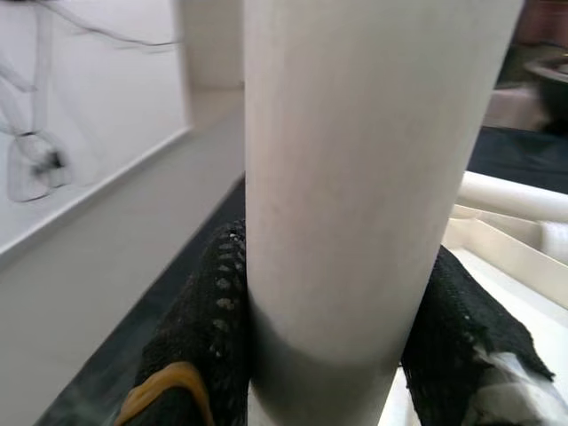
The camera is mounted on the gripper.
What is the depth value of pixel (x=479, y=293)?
0.063 meters.

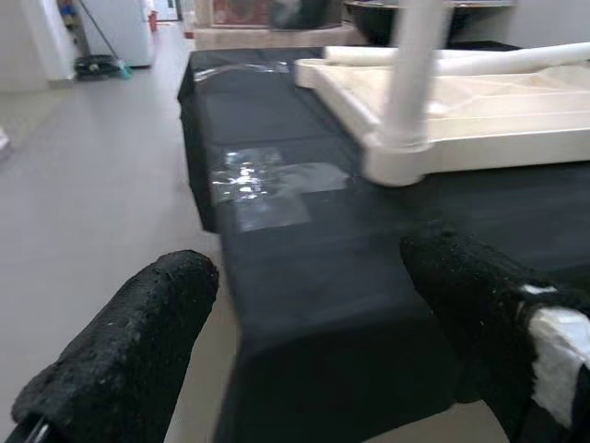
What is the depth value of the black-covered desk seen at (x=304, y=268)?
0.234 meters.

